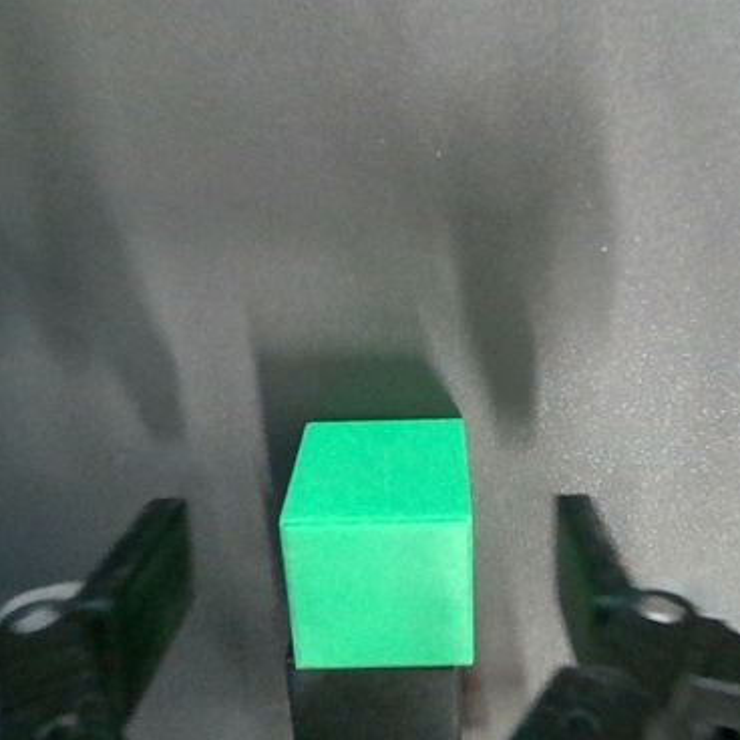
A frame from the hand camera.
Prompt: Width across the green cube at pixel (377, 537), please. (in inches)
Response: 1.3 in.

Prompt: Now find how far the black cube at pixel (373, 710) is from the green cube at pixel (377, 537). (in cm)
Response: 4.3 cm.

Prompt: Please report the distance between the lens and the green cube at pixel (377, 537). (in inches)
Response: 5.2 in.

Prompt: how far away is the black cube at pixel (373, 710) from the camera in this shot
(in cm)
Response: 14.9 cm.

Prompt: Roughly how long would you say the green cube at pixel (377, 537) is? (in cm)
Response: 4.7 cm.

